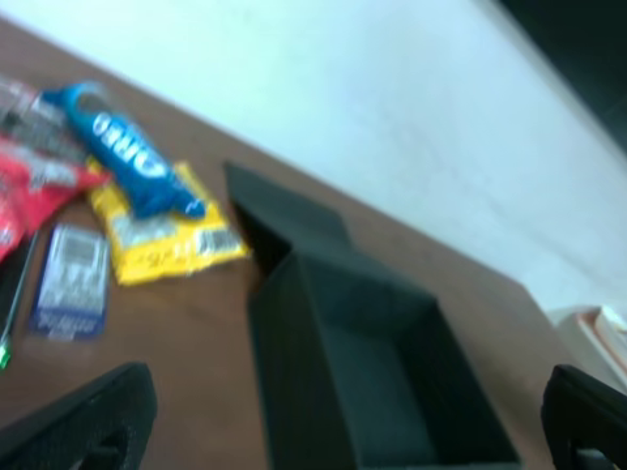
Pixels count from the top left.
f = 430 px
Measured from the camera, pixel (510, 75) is 676 mm away.
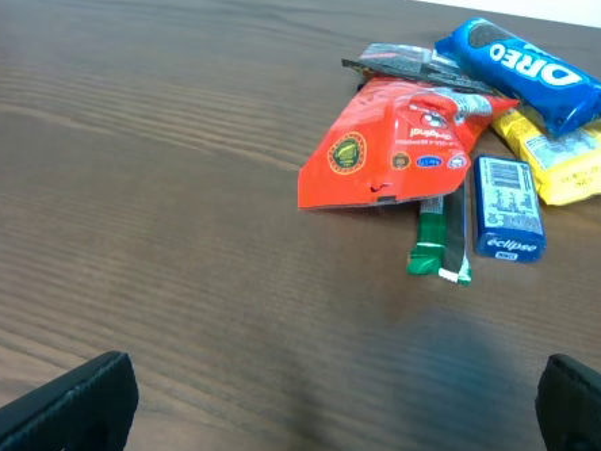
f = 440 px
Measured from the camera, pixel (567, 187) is 285 mm away.
